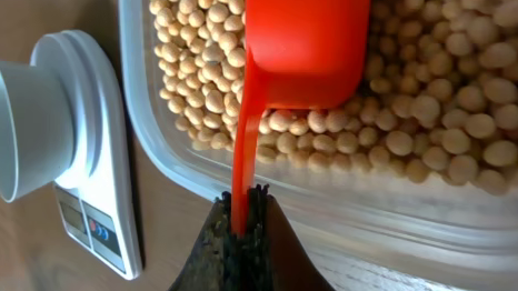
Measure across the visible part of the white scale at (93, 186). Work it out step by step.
Real size ~ 21.9 cm
Opposite edges: (67, 31), (111, 267)
Size in pixels = sqrt((111 - 67)**2 + (267 - 31)**2) = 240 px
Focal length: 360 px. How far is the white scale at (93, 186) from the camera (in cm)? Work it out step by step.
Depth = focal length * real size / size in pixels = 360 * 21.9 / 240 = 32.8 cm
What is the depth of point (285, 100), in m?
0.10
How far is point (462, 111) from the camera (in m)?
0.09
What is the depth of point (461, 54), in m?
0.09
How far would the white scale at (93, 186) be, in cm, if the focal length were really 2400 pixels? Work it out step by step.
Depth = focal length * real size / size in pixels = 2400 * 21.9 / 240 = 219.0 cm
